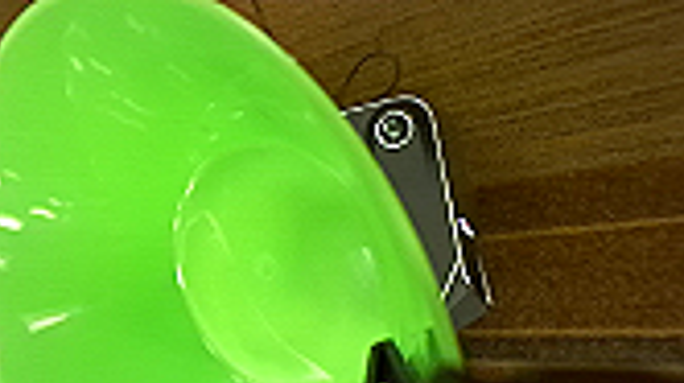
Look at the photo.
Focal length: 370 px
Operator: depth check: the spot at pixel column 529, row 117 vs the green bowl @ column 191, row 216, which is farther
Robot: The spot at pixel column 529, row 117.
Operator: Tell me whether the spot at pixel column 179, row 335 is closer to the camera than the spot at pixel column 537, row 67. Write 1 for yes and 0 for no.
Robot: 1
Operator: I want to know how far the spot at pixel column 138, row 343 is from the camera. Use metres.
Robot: 0.167 m.
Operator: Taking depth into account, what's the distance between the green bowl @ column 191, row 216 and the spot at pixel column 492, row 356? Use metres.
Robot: 0.772 m.
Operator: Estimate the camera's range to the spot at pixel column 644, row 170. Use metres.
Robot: 0.702 m.
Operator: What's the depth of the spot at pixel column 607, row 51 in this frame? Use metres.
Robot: 0.685 m.
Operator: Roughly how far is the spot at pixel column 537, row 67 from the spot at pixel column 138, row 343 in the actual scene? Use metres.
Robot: 0.802 m.
